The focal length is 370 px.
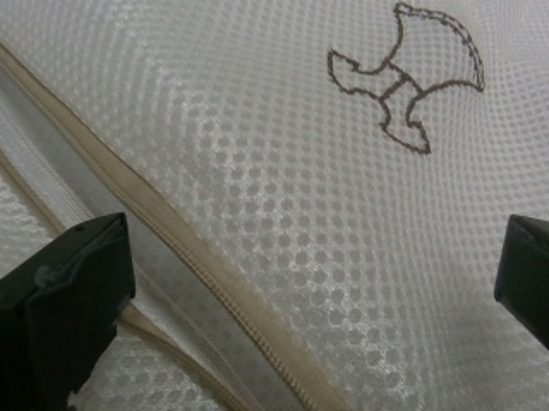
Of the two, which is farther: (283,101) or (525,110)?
(525,110)

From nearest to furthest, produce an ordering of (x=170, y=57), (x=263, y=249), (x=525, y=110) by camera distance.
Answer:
(x=263, y=249) < (x=170, y=57) < (x=525, y=110)

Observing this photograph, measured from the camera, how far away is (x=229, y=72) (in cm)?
11.3

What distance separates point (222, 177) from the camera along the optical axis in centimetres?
9.6

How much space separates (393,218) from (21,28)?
13.4 centimetres

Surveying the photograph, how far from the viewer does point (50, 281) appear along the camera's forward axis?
62 mm

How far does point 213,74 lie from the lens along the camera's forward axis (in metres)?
0.111

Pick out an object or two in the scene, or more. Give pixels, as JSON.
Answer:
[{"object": "zipper", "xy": [211, 276]}]

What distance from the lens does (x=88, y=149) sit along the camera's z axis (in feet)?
0.346

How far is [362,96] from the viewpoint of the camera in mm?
123

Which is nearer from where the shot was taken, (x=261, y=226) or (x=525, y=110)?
(x=261, y=226)

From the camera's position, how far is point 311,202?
9.9 centimetres

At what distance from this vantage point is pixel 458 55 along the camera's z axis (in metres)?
0.143

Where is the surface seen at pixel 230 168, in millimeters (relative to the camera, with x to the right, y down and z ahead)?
(-11, -10, 97)

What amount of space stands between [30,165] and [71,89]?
0.026 m

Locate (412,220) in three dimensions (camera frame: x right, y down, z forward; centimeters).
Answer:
(4.1, 0.4, 11.1)

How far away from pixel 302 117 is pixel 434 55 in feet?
0.217

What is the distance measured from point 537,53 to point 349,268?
15.7cm
